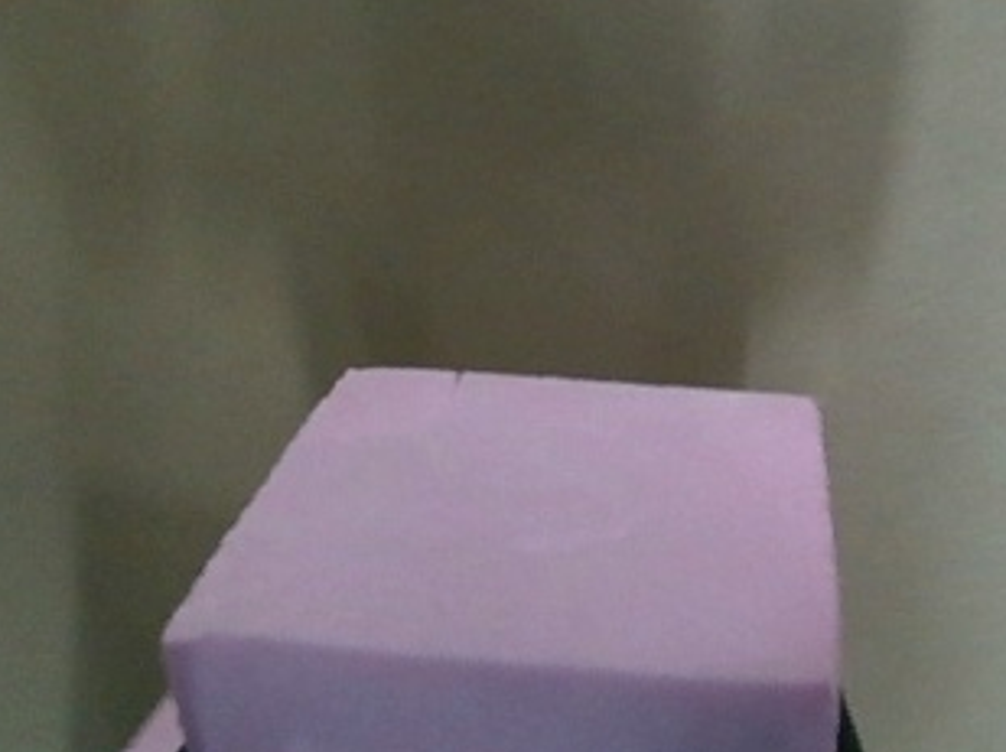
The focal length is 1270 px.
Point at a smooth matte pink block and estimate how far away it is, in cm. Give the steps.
Location: (503, 659)
Edges: (180, 714), (835, 714)
Apparent span = 835 - 180 = 655 px
True span: about 6.2 cm
Distance = focal length * true span / apparent span = 1270 * 6.2 / 655 = 12.0 cm
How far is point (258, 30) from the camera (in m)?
0.206
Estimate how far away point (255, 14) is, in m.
0.206
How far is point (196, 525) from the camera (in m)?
0.233
